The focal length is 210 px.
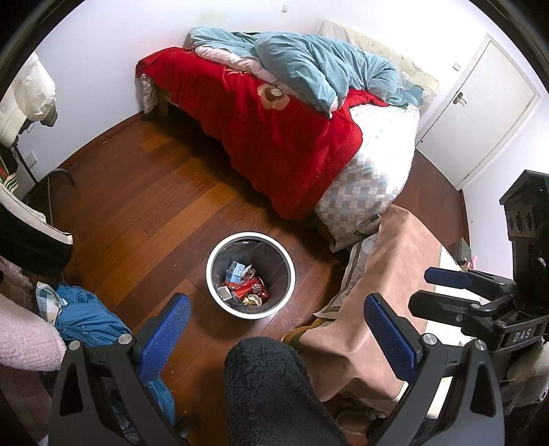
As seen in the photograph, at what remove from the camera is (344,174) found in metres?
0.644

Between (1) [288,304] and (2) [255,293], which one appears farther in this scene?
(1) [288,304]

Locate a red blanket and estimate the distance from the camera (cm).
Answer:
(268, 137), 68.9 cm

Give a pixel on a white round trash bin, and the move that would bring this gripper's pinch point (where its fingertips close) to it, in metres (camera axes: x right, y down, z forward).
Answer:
(213,254), offset (-0.159, 0.021, 0.390)

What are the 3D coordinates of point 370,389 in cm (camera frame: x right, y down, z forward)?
(19.8, 33.1, 31.9)

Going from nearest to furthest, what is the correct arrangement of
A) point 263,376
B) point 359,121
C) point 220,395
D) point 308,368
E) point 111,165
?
point 263,376
point 308,368
point 220,395
point 359,121
point 111,165

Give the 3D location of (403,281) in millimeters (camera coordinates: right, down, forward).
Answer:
(322, 124, 456)

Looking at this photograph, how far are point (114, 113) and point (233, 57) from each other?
0.832m

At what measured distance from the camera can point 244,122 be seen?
0.706 m

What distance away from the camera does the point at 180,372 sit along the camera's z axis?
547 mm

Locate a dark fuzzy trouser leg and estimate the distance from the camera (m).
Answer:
(275,388), 0.254 m

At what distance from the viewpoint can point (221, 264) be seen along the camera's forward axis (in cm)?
60.9

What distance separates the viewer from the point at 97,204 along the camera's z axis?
0.725 m

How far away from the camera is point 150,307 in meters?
0.624

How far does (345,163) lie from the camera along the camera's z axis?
613 millimetres

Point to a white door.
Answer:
(480, 110)

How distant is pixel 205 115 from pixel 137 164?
448 millimetres

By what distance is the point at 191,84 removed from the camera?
73.1 centimetres

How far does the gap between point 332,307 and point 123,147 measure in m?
1.320

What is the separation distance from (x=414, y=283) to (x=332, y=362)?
11.91 inches

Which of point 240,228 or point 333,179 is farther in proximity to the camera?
point 240,228

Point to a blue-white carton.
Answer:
(236,271)
